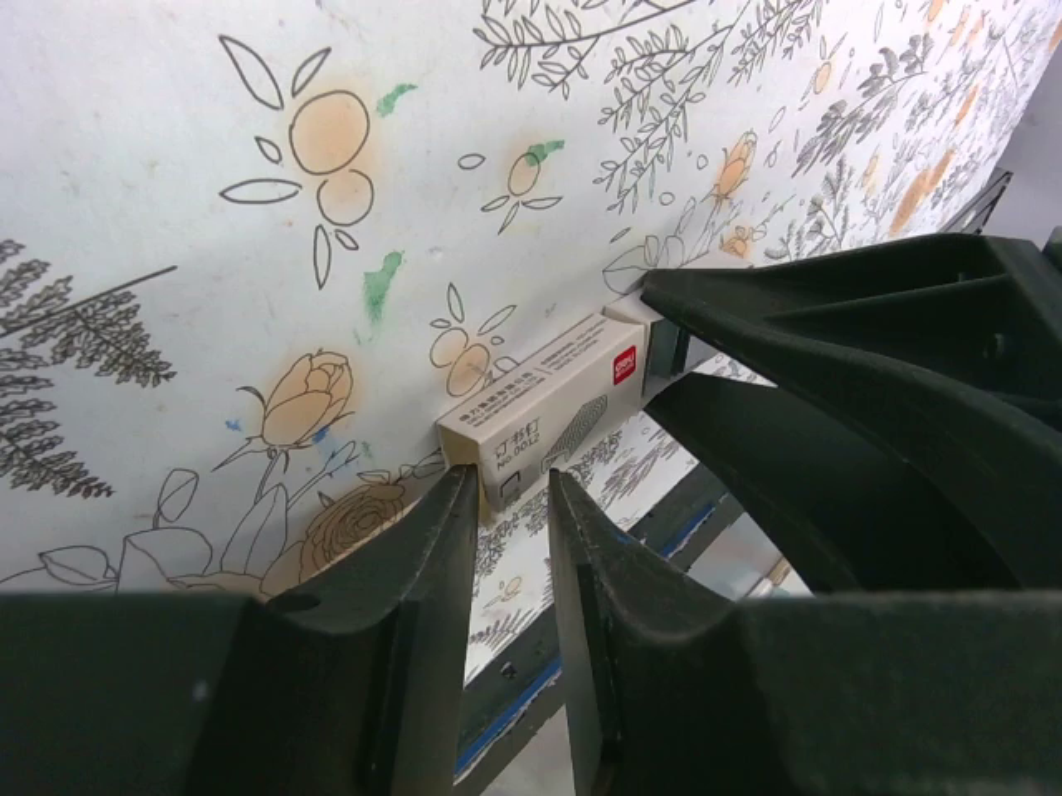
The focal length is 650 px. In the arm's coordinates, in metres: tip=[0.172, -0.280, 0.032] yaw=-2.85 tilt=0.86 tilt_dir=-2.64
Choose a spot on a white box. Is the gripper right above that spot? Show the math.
White box: pixel (525, 423)
Where the gripper would land: (508, 480)
Offset right in the picture ≈ 0.006 m
Offset up in the picture ≈ 0.013 m
Picture right, in the arm's axes = (cos(yaw), sin(yaw)) = (cos(-2.85), sin(-2.85)) = (-0.958, -0.287)
Picture up, in the arm's axes = (-sin(yaw), cos(yaw)) = (0.287, -0.958)
Move = offset right × picture right + offset up × picture up = 0.006 × (-0.958, -0.287) + 0.013 × (0.287, -0.958) = (-0.002, -0.014) m
New position = tip + move = (0.172, -0.280) + (-0.002, -0.014) = (0.170, -0.294) m
Length of the move = √((-0.002)² + (-0.014)²) = 0.014 m
Lined up (within 0.02 m)? 0.014 < 0.02, so yes
